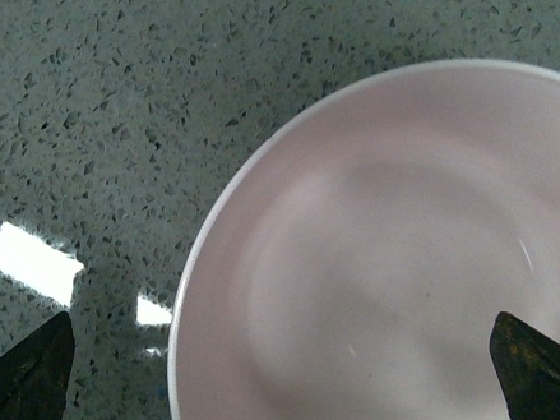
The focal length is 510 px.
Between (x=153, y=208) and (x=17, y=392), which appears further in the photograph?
(x=153, y=208)

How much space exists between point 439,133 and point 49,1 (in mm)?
110

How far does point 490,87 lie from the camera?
0.103 metres

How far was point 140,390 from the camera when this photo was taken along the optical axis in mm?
134

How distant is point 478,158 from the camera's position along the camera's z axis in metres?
0.137

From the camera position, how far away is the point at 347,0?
0.471ft

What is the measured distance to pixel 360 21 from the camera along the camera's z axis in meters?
0.144

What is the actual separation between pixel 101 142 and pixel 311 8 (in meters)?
0.069

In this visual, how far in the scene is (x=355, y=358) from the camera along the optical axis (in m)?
0.141

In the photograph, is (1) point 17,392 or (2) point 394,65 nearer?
(1) point 17,392

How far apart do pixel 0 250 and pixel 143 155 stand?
4.6 cm

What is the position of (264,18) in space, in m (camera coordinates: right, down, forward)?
(-0.004, -0.053, 0.141)

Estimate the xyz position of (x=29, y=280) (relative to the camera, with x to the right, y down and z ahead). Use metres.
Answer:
(-0.067, 0.019, 0.130)

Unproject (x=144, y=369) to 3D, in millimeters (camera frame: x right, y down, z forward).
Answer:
(-37, 43, 134)

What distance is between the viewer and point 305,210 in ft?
0.460

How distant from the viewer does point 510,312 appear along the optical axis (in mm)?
146

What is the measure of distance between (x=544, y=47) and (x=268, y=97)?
7.9 centimetres

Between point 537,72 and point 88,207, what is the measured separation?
107mm

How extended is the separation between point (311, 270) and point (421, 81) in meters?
0.060

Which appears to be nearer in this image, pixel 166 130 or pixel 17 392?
pixel 17 392

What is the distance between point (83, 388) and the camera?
132 millimetres
